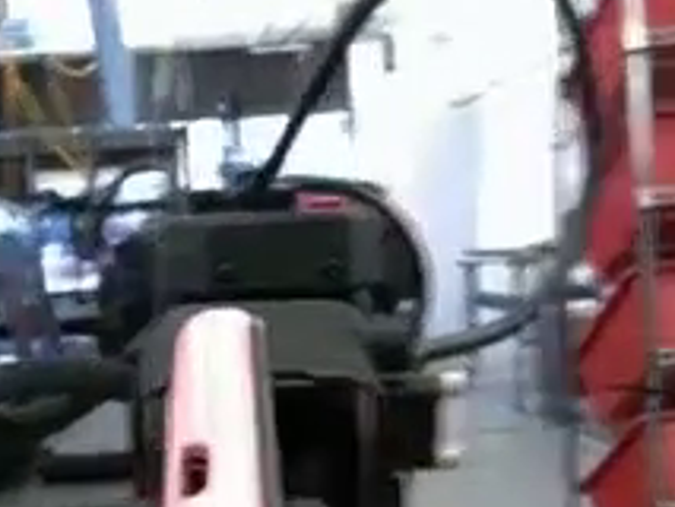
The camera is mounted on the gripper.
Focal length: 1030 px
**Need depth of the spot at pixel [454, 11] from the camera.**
Depth: 508.1 cm.

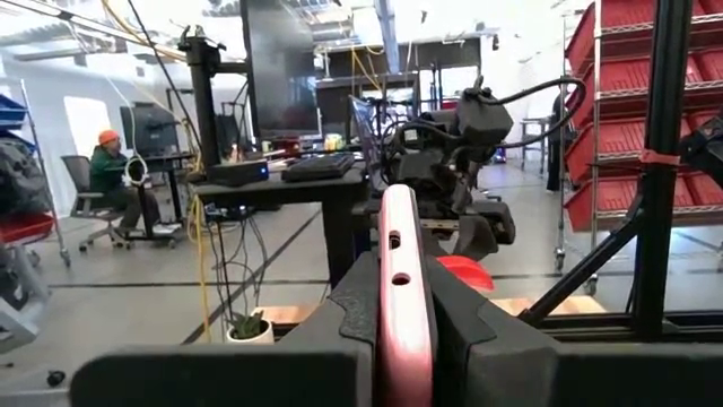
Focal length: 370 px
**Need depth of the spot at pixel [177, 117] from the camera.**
Depth: 440.2 cm.

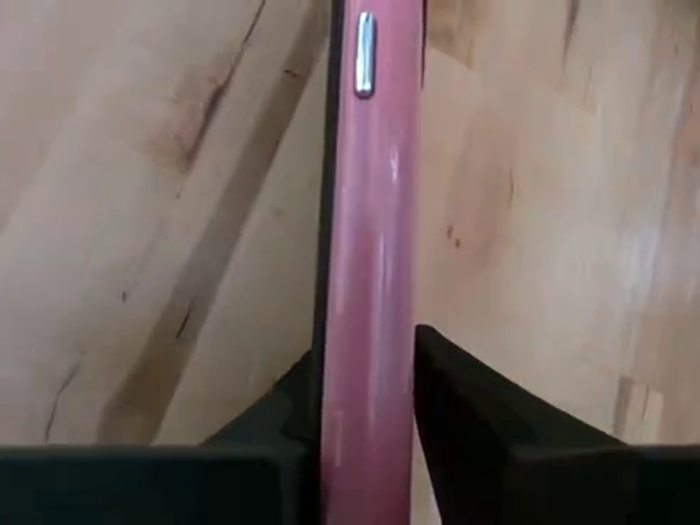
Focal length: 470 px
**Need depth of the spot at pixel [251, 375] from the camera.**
Depth: 10.7 cm.

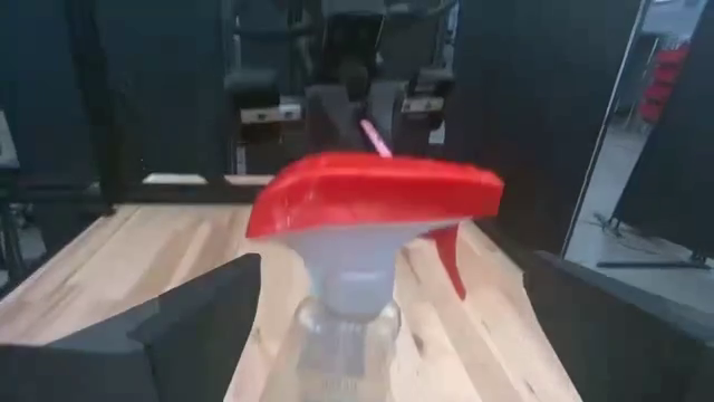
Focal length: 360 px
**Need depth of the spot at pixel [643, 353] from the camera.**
Depth: 6.7 cm.

